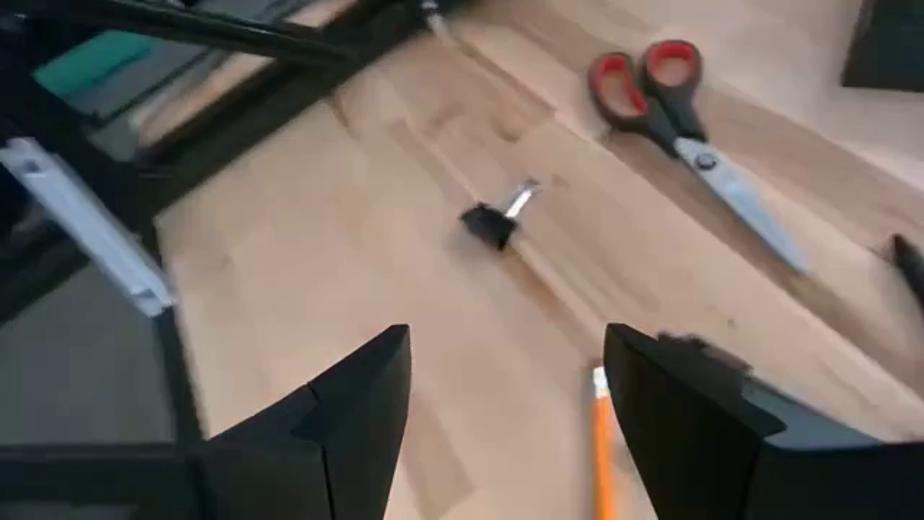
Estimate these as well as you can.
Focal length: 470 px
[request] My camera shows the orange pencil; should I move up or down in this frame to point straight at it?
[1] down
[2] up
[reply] 1
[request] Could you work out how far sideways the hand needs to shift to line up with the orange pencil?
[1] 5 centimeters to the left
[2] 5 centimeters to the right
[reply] 2
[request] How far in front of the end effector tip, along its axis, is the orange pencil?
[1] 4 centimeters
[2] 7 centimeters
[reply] 2
